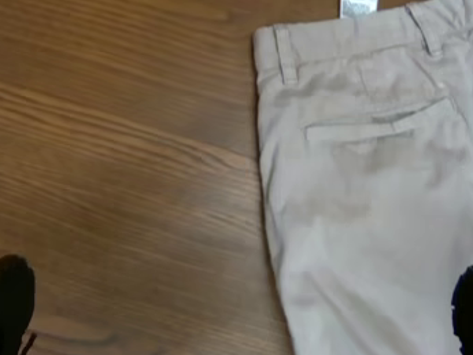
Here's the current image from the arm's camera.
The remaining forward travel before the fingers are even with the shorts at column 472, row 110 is 310 mm.
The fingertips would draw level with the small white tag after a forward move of 364 mm.
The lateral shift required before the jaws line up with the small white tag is 105 mm right.
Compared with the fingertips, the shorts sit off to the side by 211 mm right.
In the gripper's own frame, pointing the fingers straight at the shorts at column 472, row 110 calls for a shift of 211 mm right and 99 mm down.
